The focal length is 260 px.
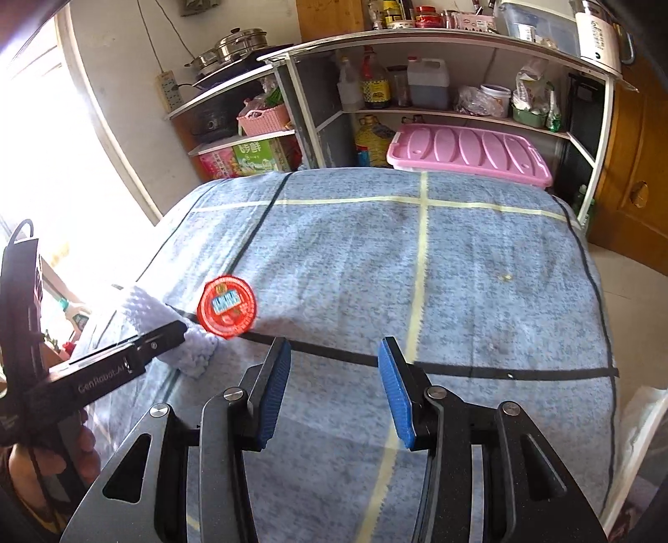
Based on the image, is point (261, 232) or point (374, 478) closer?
point (374, 478)

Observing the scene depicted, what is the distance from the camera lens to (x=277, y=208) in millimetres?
274

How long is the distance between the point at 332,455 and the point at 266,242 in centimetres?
19.4

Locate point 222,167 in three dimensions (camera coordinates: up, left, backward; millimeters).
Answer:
(572, 552, -1118)

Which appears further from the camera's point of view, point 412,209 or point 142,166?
point 142,166

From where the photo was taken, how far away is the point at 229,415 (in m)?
0.066

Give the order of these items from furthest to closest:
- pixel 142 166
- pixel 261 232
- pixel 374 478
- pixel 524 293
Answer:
pixel 142 166, pixel 261 232, pixel 524 293, pixel 374 478

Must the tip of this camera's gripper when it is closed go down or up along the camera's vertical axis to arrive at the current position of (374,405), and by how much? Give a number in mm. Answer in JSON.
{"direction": "down", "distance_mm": 32}

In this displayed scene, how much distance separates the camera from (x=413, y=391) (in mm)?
78

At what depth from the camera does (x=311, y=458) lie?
11.7 centimetres

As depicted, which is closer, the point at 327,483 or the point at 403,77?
the point at 327,483

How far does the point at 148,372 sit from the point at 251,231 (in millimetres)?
176

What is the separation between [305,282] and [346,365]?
0.076 metres

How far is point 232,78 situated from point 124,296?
883 mm

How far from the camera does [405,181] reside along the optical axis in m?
0.249

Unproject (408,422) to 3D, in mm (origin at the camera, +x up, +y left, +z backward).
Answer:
(-43, -23, -68)

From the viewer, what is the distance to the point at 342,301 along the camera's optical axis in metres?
0.180

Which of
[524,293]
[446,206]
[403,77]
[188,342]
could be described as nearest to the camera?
[524,293]

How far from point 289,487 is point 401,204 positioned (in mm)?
237

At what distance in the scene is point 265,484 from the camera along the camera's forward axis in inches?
4.33

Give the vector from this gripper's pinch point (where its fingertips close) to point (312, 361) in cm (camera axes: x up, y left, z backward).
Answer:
(-1.4, 1.4, -2.8)

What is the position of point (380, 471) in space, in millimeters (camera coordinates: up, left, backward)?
(-99, -25, -105)

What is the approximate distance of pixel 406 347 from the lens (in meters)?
0.147

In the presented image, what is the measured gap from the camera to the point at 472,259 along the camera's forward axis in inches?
6.77

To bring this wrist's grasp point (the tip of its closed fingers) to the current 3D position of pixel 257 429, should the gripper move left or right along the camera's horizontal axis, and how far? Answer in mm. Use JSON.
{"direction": "left", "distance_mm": 23}

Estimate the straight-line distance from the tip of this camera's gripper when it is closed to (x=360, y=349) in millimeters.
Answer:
30

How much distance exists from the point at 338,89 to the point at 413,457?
1.122m
